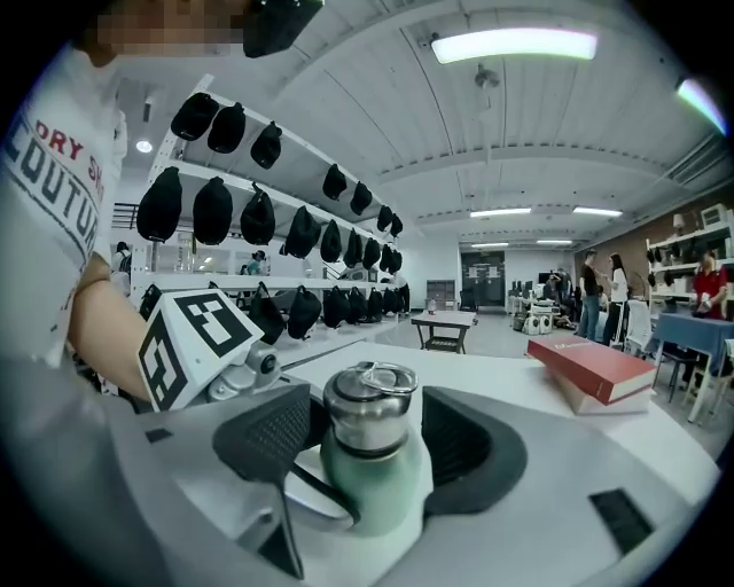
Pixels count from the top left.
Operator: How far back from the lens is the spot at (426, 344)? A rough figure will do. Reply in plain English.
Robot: Looks like 198cm.
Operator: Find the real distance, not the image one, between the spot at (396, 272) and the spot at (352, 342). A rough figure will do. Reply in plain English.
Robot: Approximately 90cm.
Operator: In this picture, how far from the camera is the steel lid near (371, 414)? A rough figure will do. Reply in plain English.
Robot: Its depth is about 8cm.
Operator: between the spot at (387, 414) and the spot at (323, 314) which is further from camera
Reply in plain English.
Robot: The spot at (323, 314) is more distant.
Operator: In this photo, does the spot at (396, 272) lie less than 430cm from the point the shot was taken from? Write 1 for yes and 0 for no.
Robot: 1
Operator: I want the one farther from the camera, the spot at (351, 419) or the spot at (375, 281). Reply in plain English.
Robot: The farther one is the spot at (375, 281).
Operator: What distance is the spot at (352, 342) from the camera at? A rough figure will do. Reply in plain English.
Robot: Looks like 120cm.
